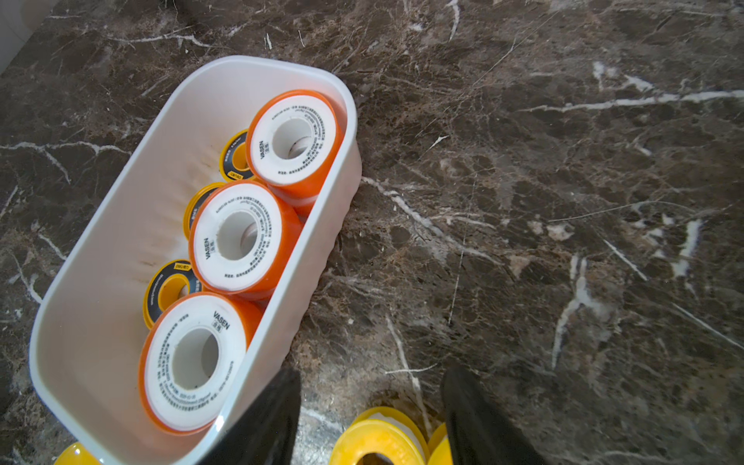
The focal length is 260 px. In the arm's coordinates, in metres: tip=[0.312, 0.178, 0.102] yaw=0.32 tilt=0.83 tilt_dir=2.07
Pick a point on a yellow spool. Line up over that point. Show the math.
Yellow spool: at (370, 436)
Spot straight below the gripper: (397, 357)
Error right in the image ~ -0.014 m
Error up in the image ~ -0.037 m
Image right, in the arm's axes = (cos(yaw), sin(yaw)) = (cos(0.32), sin(0.32)) = (0.949, 0.315)
Image up, in the arm's axes = (-sin(yaw), cos(yaw)) = (-0.315, 0.949)
Move = error right * image right + error up * image up = -0.014 * (0.949, 0.315) + (-0.037) * (-0.315, 0.949) = (-0.002, -0.040) m
Target = tip + move = (0.312, 0.178) + (-0.002, -0.040) = (0.310, 0.138) m
Length of the move = sqrt((-0.002)**2 + (-0.040)**2) = 0.040 m
Lined up to begin with (within 0.02 m)? 0.040 >= 0.02, so no
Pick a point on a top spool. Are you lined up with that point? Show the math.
Top spool: at (295, 134)
Spot straight below the gripper: (397, 357)
Error right in the image ~ -0.068 m
Error up in the image ~ 0.145 m
Image right, in the arm's axes = (cos(yaw), sin(yaw)) = (cos(0.32), sin(0.32)) = (0.949, 0.315)
Image up, in the arm's axes = (-sin(yaw), cos(yaw)) = (-0.315, 0.949)
Move = error right * image right + error up * image up = -0.068 * (0.949, 0.315) + 0.145 * (-0.315, 0.949) = (-0.110, 0.116) m
Target = tip + move = (0.312, 0.178) + (-0.110, 0.116) = (0.202, 0.294) m
Length of the move = sqrt((-0.110)**2 + 0.116**2) = 0.160 m
Lined up (within 0.02 m)? 0.160 >= 0.02, so no
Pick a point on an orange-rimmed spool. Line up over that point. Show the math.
Orange-rimmed spool: at (197, 341)
Spot straight below the gripper: (397, 357)
Error right in the image ~ -0.120 m
Error up in the image ~ 0.008 m
Image right, in the arm's axes = (cos(yaw), sin(yaw)) = (cos(0.32), sin(0.32)) = (0.949, 0.315)
Image up, in the arm's axes = (-sin(yaw), cos(yaw)) = (-0.315, 0.949)
Move = error right * image right + error up * image up = -0.120 * (0.949, 0.315) + 0.008 * (-0.315, 0.949) = (-0.116, -0.030) m
Target = tip + move = (0.312, 0.178) + (-0.116, -0.030) = (0.196, 0.148) m
Length of the move = sqrt((-0.116)**2 + (-0.030)**2) = 0.120 m
Lined up to begin with (within 0.02 m)? 0.120 >= 0.02, so no
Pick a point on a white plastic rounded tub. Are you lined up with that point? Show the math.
White plastic rounded tub: at (89, 334)
Spot straight below the gripper: (397, 357)
Error right in the image ~ -0.215 m
Error up in the image ~ 0.011 m
Image right, in the arm's axes = (cos(yaw), sin(yaw)) = (cos(0.32), sin(0.32)) = (0.949, 0.315)
Image up, in the arm's axes = (-sin(yaw), cos(yaw)) = (-0.315, 0.949)
Move = error right * image right + error up * image up = -0.215 * (0.949, 0.315) + 0.011 * (-0.315, 0.949) = (-0.207, -0.057) m
Target = tip + move = (0.312, 0.178) + (-0.207, -0.057) = (0.105, 0.121) m
Length of the move = sqrt((-0.207)**2 + (-0.057)**2) = 0.215 m
Lined up (within 0.02 m)? 0.215 >= 0.02, so no
